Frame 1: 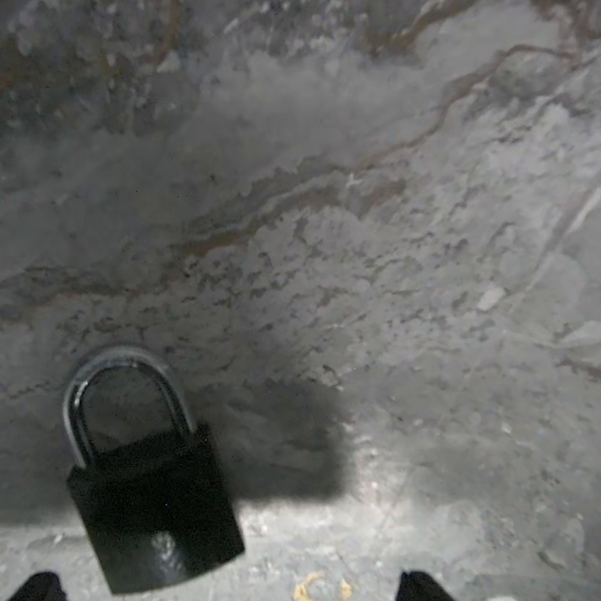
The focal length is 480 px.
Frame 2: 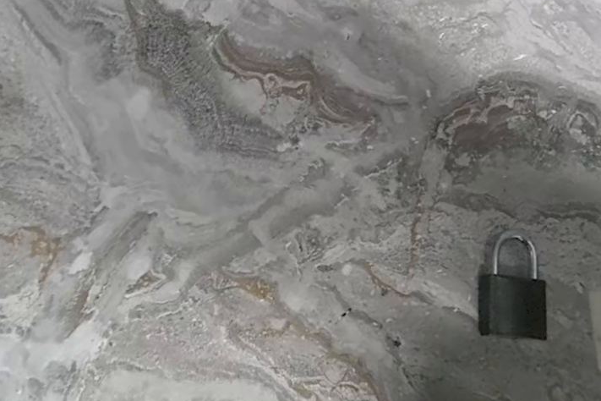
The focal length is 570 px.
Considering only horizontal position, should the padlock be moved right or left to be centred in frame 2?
left
